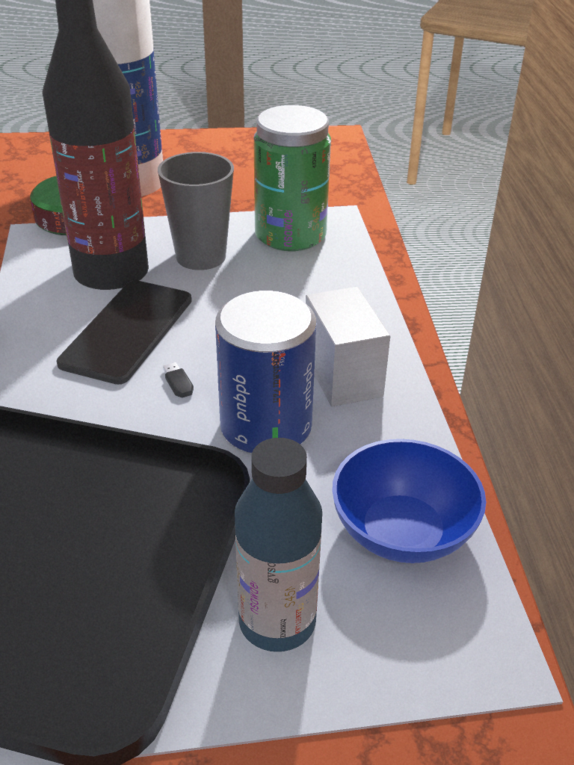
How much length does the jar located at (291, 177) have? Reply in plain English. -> Looks like 14.5cm.
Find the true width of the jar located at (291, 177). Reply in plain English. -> Just about 7.6cm.
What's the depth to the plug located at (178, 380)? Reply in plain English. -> Depth: 72.7cm.
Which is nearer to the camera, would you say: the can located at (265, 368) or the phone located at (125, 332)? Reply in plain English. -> Closer: the can
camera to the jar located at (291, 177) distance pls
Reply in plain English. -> About 84.6cm from the camera.
